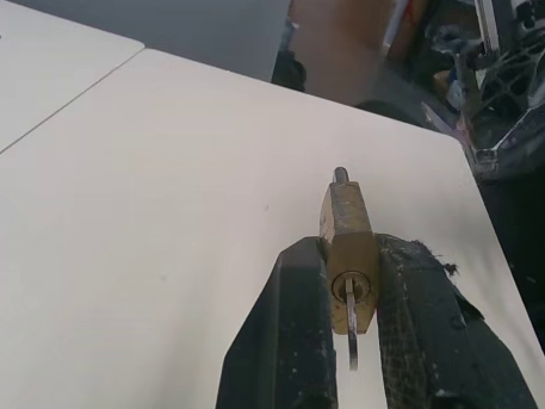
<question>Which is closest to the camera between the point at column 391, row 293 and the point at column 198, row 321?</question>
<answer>It's the point at column 391, row 293.</answer>
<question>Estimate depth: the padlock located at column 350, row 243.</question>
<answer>9.2 cm or so.</answer>
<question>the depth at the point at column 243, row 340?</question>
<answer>About 7.0 cm from the camera.</answer>
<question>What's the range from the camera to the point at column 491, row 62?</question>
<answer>Maybe 16.4 cm.</answer>
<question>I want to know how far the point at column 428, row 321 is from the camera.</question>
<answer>Around 6.6 cm.</answer>
